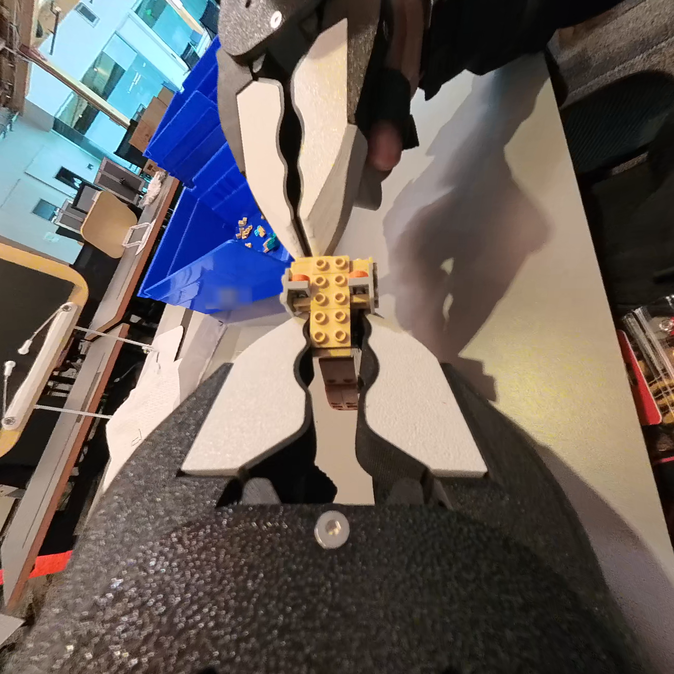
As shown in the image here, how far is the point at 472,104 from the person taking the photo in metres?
0.259

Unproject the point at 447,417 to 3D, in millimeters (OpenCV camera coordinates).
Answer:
(29, 21, 75)

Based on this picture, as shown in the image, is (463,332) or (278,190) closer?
(278,190)

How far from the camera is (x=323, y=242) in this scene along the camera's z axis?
0.126 m

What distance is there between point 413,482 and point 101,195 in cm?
227.9

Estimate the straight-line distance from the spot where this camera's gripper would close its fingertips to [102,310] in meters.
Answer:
2.335

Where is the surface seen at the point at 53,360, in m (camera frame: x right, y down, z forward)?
(-0.487, 0.040, 0.485)

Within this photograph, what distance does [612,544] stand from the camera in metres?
0.119

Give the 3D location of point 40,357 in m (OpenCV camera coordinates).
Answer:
(-0.485, 0.034, 0.462)

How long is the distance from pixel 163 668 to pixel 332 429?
20.2 cm

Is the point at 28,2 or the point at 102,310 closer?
the point at 102,310

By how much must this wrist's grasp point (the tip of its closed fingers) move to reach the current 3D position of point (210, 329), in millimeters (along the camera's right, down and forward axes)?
(-186, 0, 274)

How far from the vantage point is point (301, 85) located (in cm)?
12.1

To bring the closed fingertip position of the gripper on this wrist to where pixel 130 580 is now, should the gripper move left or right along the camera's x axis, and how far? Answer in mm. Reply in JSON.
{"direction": "left", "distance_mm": 31}

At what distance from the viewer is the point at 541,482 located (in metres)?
0.060

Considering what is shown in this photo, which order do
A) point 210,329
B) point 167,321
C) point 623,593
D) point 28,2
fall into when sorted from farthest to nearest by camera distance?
point 28,2 > point 167,321 > point 210,329 > point 623,593

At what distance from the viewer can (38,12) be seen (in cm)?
437.9

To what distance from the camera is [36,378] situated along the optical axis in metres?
0.458

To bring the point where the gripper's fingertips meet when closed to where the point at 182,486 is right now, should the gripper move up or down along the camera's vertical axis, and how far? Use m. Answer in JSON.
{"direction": "down", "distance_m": 0.042}

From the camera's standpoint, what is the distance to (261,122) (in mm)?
133

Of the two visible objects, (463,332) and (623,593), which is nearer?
(623,593)

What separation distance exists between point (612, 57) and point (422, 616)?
1731 mm

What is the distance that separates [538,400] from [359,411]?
0.128 metres

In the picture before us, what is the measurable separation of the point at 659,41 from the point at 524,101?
139.3cm

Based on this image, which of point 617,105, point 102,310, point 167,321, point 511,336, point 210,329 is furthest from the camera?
point 102,310

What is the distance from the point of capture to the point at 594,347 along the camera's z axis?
145 millimetres
